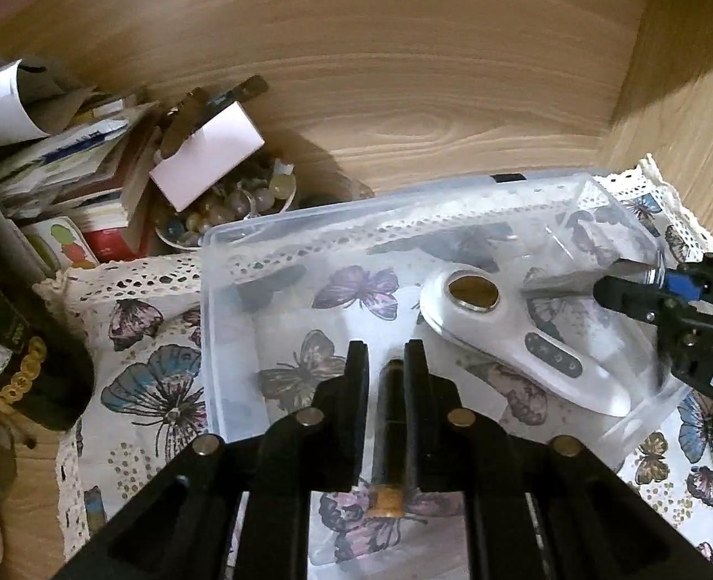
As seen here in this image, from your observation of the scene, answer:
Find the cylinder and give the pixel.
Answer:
(573, 280)

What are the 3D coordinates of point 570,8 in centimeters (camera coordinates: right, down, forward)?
(20.6, -27.7, 19.9)

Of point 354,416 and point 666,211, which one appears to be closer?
point 354,416

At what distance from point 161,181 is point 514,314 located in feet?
0.73

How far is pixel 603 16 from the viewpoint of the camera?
7.98 inches

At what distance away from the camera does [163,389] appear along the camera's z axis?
167 millimetres

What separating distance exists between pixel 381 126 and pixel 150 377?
0.864ft

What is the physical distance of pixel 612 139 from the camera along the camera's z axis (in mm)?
327

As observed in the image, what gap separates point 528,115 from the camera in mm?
299

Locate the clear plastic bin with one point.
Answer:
(209, 328)

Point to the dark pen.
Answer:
(390,409)

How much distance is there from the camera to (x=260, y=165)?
8.97 inches

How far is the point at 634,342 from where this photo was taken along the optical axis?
0.19 meters

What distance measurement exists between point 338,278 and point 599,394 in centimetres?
18.2

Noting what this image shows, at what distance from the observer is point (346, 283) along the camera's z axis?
228mm

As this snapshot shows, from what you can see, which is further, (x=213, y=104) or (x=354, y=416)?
(x=213, y=104)

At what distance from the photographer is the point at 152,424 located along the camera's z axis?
0.508 feet

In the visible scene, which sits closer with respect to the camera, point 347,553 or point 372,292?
point 347,553

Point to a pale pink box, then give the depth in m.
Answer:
(205, 162), 0.183 m

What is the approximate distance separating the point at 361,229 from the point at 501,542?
8.59 inches

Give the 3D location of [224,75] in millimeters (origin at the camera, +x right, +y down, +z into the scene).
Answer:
(-103, -156, 205)
